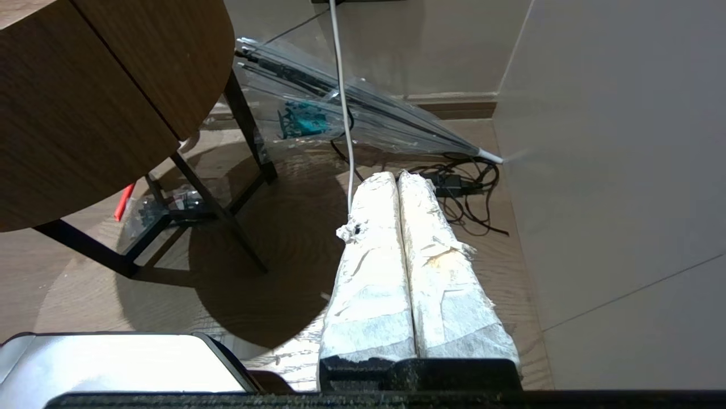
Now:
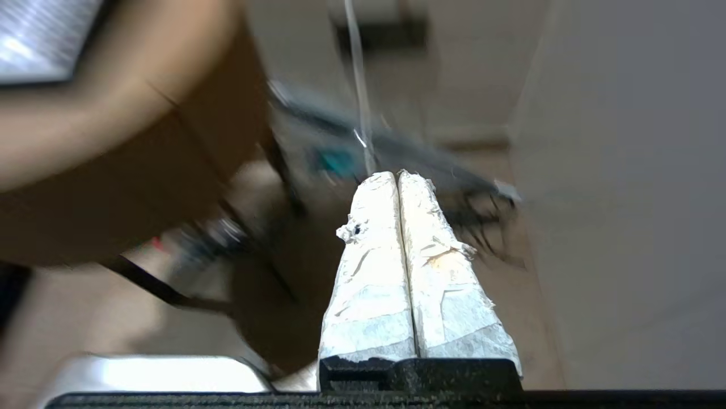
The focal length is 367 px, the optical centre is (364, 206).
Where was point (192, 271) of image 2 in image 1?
[152, 240]
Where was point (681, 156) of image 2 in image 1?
[696, 102]
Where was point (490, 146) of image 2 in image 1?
[474, 109]
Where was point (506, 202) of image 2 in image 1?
[489, 166]
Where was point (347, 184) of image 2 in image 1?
[322, 147]
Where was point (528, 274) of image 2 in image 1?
[510, 242]
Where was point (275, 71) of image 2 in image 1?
[241, 15]
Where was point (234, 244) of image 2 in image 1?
[198, 211]
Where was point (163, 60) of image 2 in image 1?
out of view
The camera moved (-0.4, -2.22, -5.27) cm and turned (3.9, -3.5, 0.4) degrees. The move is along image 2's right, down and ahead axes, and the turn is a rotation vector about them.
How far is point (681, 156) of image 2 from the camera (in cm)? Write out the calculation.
Same point in image 1: (696, 102)
Lens distortion: small
Without the rotation = (696, 102) rotated by (-3.9, 3.5, -0.4) degrees = (732, 121)
Disparity in x = 732 - 681 = 51 px
Pixels from centre = 732 - 364 = 368 px
Depth = (focal length × move right - pixels from centre × move ahead) / disparity = (367 × (-0.4) - 368 × (-5.27)) / 51 = (-146.8 - (-1939.36)) / 51 = 1792.56 / 51 = 35.1 cm
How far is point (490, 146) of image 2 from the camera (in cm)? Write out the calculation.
Same point in image 1: (474, 109)
Lens distortion: small
Without the rotation = (474, 109) rotated by (-3.9, 3.5, -0.4) degrees = (496, 133)
Disparity in y = 133 - 146 = -13 px
Pixels from centre = 133 - 206 = -73 px
Depth = (focal length × move down - pixels from centre × move ahead) / disparity = (367 × (-2.22) - (-73) × (-5.27)) / (-13) = (-814.74 - 384.71) / (-13) = -1199.45 / (-13) = 92.3 cm
